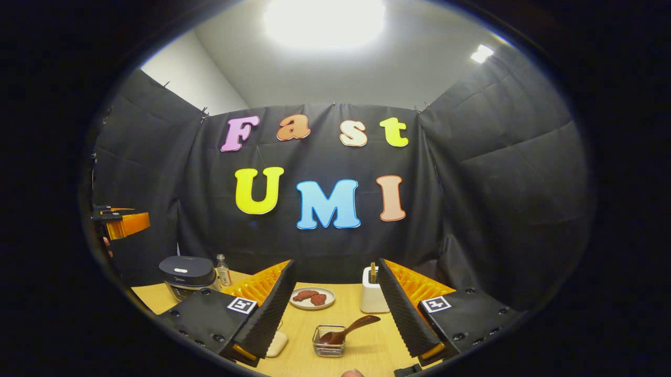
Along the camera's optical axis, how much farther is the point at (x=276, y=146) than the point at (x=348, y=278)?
6.2 inches.
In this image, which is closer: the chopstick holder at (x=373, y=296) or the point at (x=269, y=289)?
The point at (x=269, y=289).
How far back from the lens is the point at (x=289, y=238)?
35.8 inches.
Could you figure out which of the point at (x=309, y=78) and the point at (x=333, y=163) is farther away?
The point at (x=309, y=78).
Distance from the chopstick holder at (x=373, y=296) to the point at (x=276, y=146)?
42.6 inches.
